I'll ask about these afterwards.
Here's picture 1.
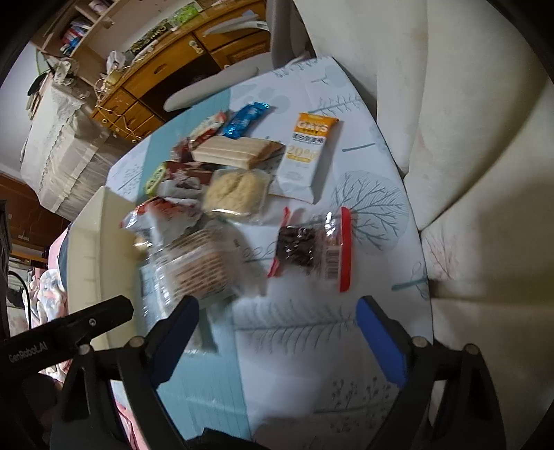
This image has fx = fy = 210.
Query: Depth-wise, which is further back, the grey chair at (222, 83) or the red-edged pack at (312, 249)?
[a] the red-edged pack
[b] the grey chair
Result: b
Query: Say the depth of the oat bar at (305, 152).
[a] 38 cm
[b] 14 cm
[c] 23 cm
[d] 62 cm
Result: c
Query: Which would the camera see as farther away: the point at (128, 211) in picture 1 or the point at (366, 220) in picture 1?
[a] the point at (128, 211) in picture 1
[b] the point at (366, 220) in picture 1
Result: a
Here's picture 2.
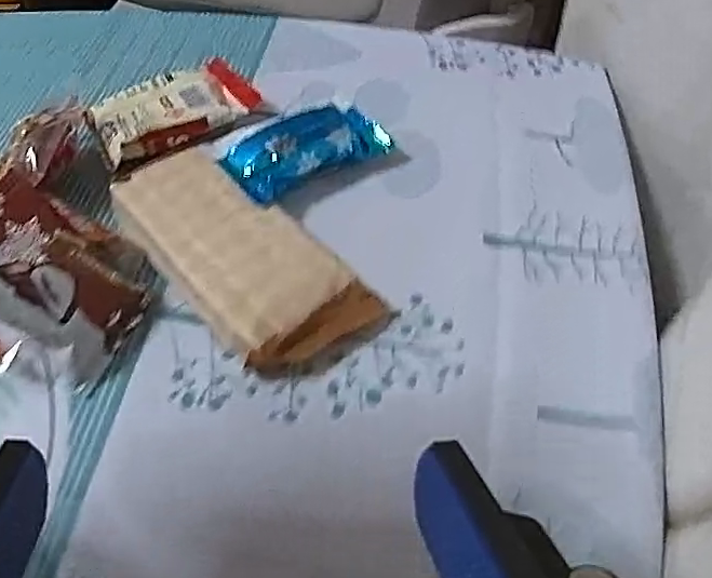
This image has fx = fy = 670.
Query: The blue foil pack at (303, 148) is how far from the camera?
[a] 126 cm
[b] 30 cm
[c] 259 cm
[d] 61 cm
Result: b
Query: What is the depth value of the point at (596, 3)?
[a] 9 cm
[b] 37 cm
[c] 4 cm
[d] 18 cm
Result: b
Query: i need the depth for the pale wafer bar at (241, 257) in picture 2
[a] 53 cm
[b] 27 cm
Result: b
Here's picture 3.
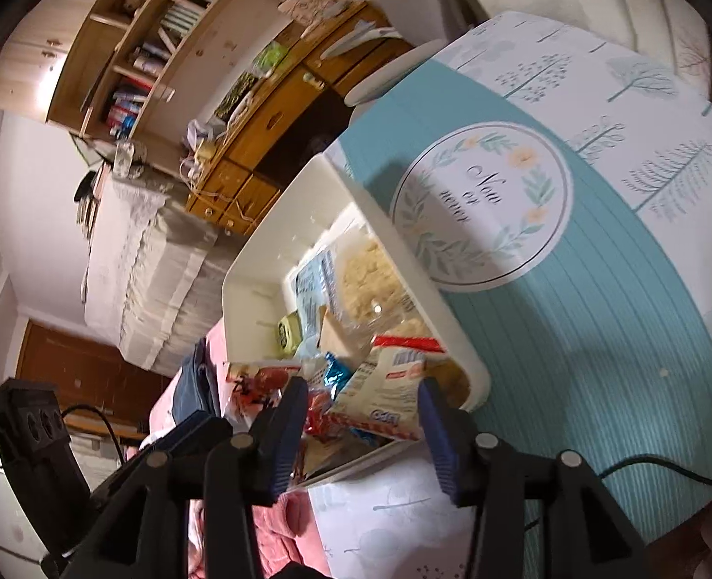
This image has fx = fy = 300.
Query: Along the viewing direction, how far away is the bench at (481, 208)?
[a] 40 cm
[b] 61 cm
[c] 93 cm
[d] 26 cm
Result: d
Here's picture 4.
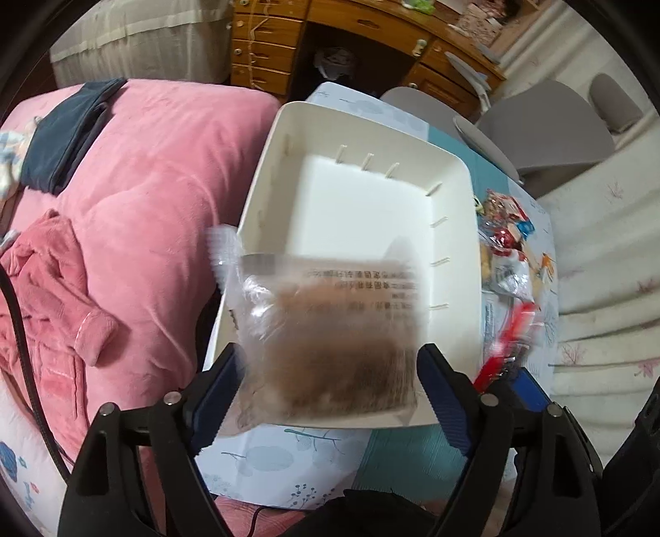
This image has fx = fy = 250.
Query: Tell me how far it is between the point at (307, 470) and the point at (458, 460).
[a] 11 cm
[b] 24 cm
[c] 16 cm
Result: b
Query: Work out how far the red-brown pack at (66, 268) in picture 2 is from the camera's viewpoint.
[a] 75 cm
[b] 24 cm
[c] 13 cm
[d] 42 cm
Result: b
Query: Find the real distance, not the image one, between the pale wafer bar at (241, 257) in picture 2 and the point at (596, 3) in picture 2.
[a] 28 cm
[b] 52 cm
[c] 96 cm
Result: a
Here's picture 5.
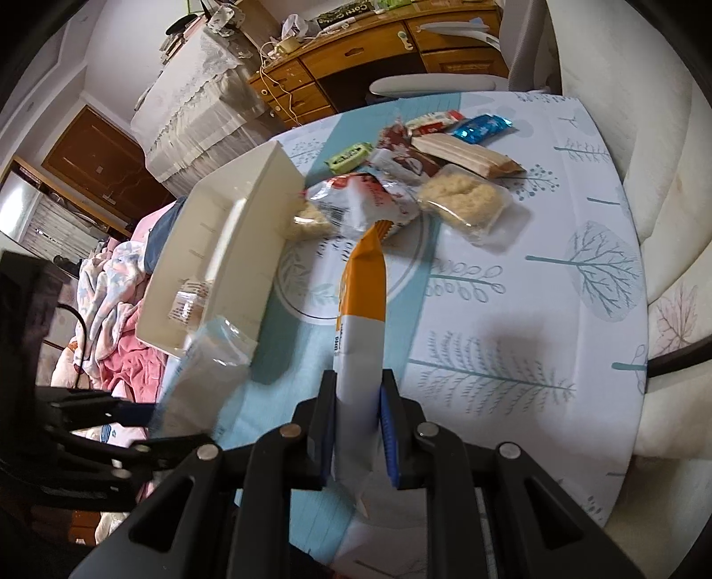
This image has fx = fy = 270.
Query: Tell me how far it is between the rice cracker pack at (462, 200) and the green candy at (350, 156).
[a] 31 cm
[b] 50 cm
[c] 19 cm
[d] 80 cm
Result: c
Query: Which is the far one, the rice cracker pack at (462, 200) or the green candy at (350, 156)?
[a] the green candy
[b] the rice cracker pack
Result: a
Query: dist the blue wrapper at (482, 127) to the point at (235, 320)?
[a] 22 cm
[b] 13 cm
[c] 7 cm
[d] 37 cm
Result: d
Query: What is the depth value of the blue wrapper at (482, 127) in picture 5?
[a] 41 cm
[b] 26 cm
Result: b
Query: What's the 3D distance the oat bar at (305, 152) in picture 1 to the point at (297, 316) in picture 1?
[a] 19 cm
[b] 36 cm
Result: a
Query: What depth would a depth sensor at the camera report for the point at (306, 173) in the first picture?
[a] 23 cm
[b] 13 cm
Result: a
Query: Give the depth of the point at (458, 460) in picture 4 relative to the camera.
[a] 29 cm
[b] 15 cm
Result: a
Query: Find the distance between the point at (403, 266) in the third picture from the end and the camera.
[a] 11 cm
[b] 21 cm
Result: b
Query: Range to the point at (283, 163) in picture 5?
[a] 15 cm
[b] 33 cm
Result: b
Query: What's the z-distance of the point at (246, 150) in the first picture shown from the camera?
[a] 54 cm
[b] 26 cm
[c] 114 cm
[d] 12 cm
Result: b
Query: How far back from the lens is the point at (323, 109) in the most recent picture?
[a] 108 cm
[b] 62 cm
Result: a
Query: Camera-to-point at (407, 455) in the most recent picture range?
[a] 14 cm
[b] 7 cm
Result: b
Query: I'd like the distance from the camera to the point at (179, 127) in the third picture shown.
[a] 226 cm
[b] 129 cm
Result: b
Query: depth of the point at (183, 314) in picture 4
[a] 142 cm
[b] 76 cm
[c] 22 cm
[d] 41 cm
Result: d
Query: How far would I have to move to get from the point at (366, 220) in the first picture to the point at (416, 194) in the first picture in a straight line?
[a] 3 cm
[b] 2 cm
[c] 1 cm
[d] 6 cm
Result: d
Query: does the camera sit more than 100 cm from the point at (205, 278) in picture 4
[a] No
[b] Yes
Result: a
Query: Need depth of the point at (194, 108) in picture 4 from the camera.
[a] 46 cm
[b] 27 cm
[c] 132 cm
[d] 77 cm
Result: a
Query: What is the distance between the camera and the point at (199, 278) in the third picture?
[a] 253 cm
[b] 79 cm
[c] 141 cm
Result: c
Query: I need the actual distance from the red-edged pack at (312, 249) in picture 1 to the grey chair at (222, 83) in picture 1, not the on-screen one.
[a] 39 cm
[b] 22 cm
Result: a
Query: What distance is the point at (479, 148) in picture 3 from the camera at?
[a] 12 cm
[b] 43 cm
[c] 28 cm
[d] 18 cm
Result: c
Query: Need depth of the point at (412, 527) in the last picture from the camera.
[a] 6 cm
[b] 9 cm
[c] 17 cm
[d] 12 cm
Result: c
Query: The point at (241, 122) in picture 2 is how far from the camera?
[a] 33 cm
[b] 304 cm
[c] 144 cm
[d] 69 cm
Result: a
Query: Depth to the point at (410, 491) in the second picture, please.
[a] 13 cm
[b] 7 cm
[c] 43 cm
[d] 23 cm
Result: d
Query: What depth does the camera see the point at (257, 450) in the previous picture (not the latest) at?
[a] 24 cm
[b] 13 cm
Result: a
